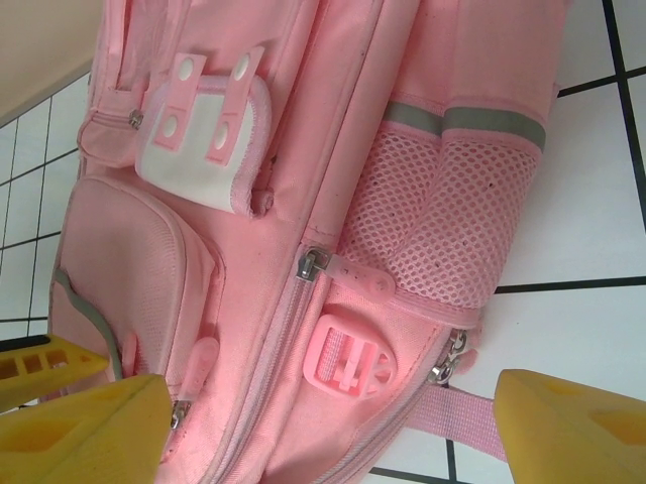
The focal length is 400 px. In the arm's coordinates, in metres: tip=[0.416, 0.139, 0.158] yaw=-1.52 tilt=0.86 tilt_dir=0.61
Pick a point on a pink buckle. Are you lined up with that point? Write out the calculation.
Pink buckle: pixel (349, 358)
Going straight down, the gripper lands at: (447, 367)
Gap right in the image ≈ -0.038 m
Gap up in the image ≈ 0.004 m
Image right, in the arm's axes = (cos(yaw), sin(yaw)) = (cos(-1.52), sin(-1.52)) = (0.051, -0.999)
Image up, in the arm's axes = (-sin(yaw), cos(yaw)) = (0.999, 0.051)
Move = gap right × image right + gap up × image up = -0.038 × (0.051, -0.999) + 0.004 × (0.999, 0.051) = (0.002, 0.038) m
Goal = tip + move = (0.416, 0.139) + (0.002, 0.038) = (0.418, 0.177) m
Distance to move = √(0.002² + 0.038²) = 0.038 m
Lined up (within 0.02 m)? 0.038 ≥ 0.02, so no
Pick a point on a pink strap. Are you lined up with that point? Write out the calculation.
Pink strap: pixel (454, 413)
Going straight down, the gripper lands at: (447, 367)
Gap right in the image ≈ -0.012 m
Gap up in the image ≈ -0.027 m
Image right, in the arm's axes = (cos(yaw), sin(yaw)) = (cos(-1.52), sin(-1.52)) = (0.051, -0.999)
Image up, in the arm's axes = (-sin(yaw), cos(yaw)) = (0.999, 0.051)
Move = gap right × image right + gap up × image up = -0.012 × (0.051, -0.999) + (-0.027) × (0.999, 0.051) = (-0.028, 0.011) m
Goal = tip + move = (0.416, 0.139) + (-0.028, 0.011) = (0.388, 0.150) m
Distance to move = √((-0.028)² + 0.011²) = 0.030 m
Lined up (within 0.02 m)? 0.030 ≥ 0.02, so no
